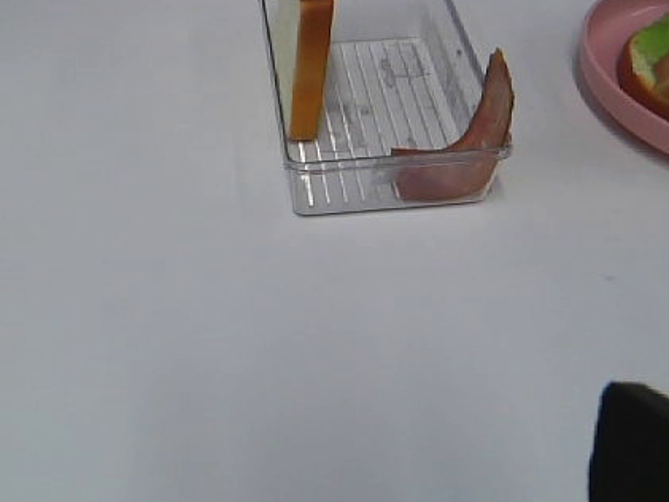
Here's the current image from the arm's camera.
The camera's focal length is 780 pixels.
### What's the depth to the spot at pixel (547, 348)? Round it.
Its depth is about 44 centimetres.

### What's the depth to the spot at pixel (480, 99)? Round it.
Its depth is about 51 centimetres.

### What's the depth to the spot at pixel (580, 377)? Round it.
Its depth is about 42 centimetres.

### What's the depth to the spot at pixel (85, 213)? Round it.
Its depth is about 48 centimetres.

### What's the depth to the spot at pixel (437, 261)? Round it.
Its depth is about 47 centimetres.

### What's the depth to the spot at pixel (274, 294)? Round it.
Its depth is about 45 centimetres.

